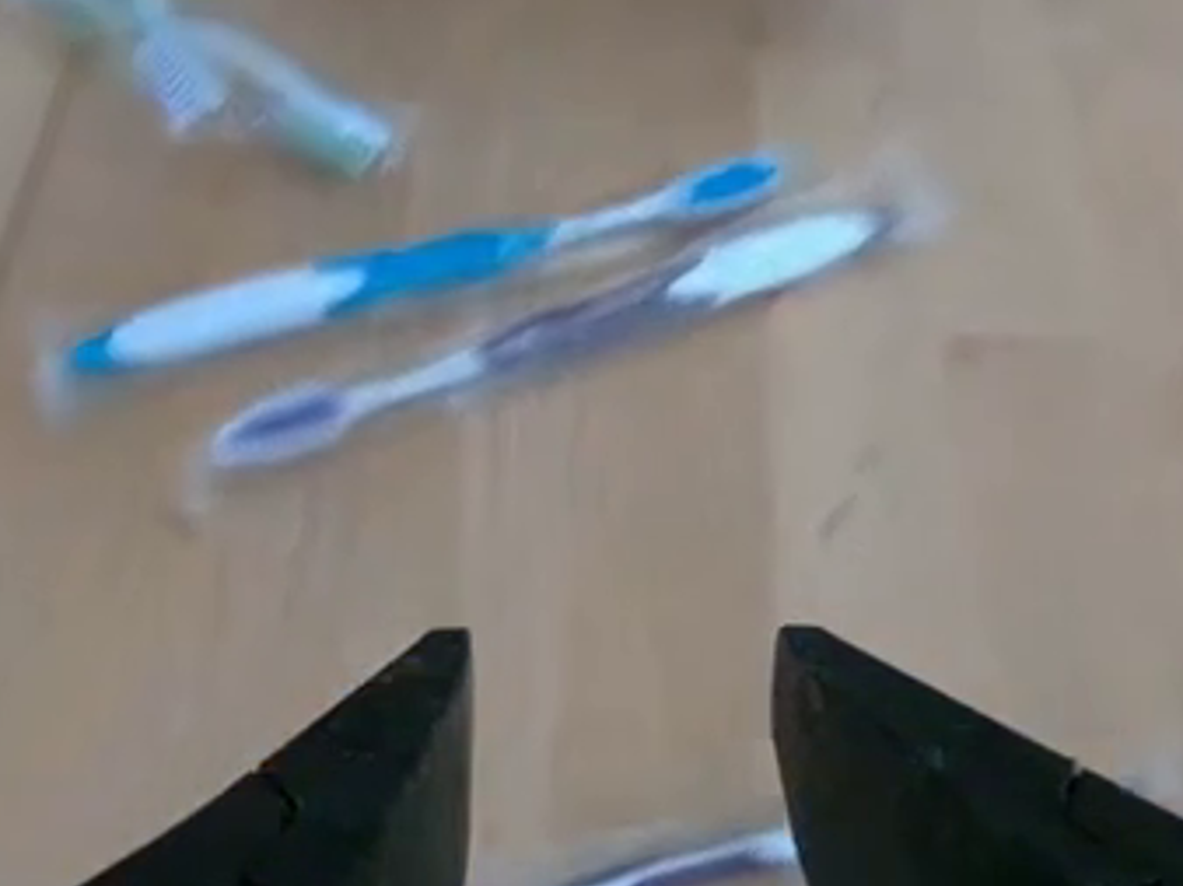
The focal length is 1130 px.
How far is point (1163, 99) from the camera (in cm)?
33.2
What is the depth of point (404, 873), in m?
0.071
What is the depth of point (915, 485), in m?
0.263
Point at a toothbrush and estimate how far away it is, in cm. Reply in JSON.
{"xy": [288, 299], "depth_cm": 26.9}
